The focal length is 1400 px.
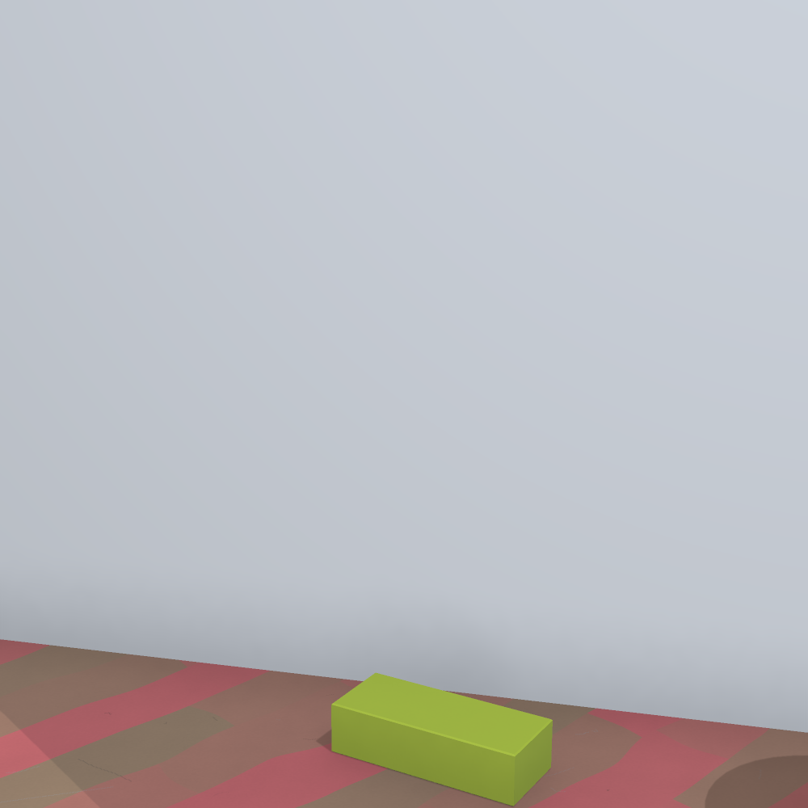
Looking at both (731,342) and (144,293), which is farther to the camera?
(144,293)

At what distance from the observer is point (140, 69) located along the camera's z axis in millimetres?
480

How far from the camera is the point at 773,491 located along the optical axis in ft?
1.52

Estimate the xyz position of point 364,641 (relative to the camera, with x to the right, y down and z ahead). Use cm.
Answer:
(-1.5, 8.7, 51.3)

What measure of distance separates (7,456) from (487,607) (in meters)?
0.19

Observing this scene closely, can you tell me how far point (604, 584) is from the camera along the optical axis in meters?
0.48

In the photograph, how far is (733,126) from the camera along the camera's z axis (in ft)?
1.43

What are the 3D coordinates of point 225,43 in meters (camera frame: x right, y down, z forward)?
(-0.060, -0.121, 0.470)

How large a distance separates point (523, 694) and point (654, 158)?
0.20 m

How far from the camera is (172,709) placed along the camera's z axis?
49.5 centimetres

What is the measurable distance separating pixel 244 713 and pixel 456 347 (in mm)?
149

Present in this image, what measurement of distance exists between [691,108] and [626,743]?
0.21 m

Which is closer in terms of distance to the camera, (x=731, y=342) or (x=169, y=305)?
(x=731, y=342)

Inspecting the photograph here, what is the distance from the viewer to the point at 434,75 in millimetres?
456

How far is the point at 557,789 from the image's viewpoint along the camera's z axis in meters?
0.44

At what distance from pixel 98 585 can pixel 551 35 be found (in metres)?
0.26

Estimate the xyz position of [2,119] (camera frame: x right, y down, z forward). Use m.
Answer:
(-0.143, -0.101, 0.497)

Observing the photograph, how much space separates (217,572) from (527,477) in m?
0.12

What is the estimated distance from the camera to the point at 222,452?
0.51m

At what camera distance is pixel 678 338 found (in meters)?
0.46
